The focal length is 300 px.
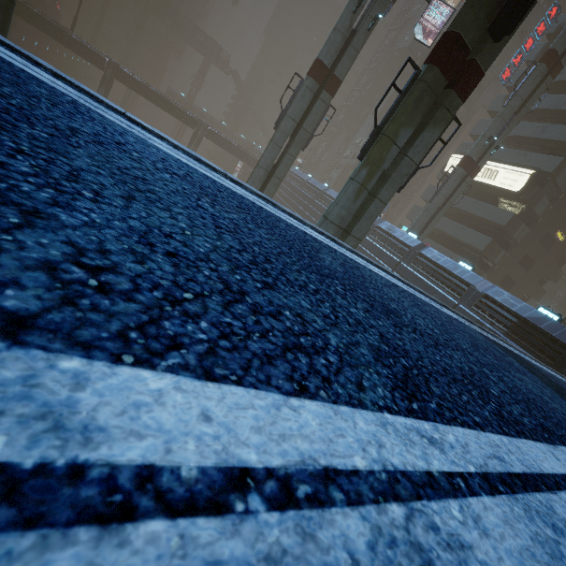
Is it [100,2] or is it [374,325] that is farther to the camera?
[100,2]

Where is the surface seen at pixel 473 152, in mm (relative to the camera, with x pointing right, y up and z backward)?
(16261, 11081, -25361)

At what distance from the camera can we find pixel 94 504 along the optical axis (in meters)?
0.36

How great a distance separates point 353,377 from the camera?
3.44ft

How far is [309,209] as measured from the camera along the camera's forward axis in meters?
38.4

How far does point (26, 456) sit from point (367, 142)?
1244cm

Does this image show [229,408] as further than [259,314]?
No

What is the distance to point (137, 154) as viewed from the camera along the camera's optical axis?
2.04 m

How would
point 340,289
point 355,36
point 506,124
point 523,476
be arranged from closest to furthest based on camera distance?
point 523,476 → point 340,289 → point 355,36 → point 506,124

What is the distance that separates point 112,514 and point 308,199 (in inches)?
1607

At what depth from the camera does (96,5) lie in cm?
8044

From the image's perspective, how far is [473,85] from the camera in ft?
35.4

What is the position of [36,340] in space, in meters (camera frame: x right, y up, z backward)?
(-0.41, -0.09, -0.50)

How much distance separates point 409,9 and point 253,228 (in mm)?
80687

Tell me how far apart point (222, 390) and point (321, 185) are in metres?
41.5

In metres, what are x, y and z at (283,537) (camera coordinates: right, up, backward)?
(0.00, -0.39, -0.45)

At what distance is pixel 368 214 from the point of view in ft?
40.4

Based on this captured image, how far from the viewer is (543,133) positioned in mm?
29923

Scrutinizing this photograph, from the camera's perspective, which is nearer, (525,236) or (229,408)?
(229,408)

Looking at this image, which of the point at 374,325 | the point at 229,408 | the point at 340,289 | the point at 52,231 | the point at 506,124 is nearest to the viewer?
the point at 229,408

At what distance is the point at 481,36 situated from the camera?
10451 mm

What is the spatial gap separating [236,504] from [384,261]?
87.2 ft

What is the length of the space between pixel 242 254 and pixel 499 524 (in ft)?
4.32
